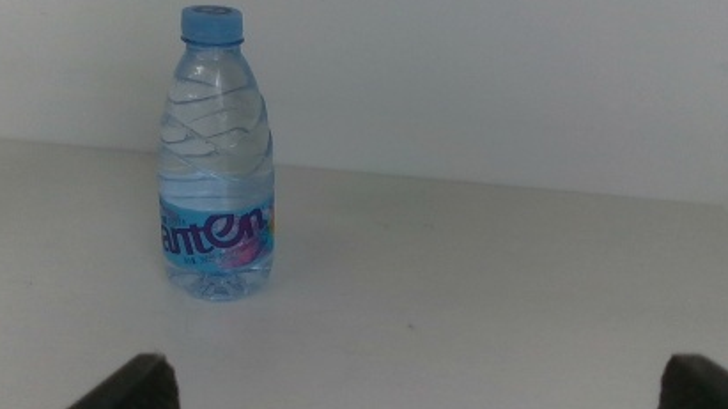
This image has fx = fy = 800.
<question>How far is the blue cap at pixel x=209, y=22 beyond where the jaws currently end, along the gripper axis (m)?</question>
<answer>0.333</answer>
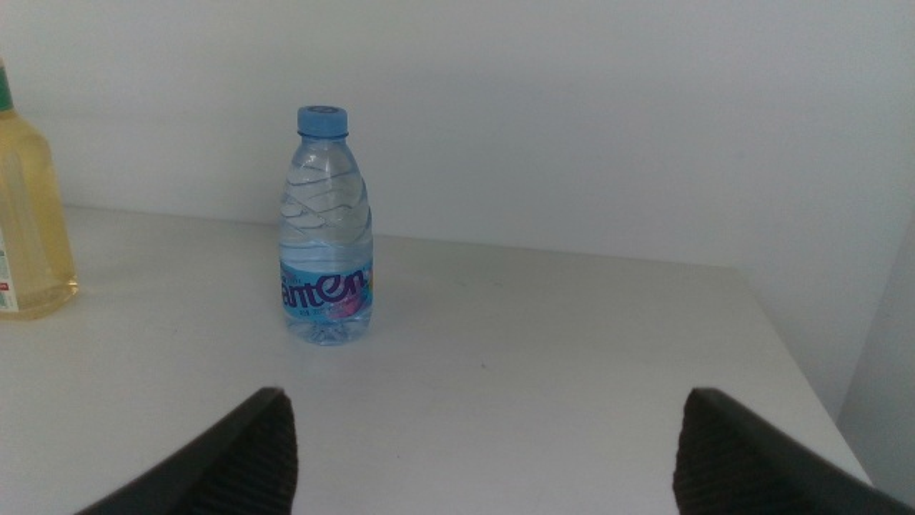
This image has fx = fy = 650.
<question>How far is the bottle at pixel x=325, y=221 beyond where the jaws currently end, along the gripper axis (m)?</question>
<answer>0.324</answer>
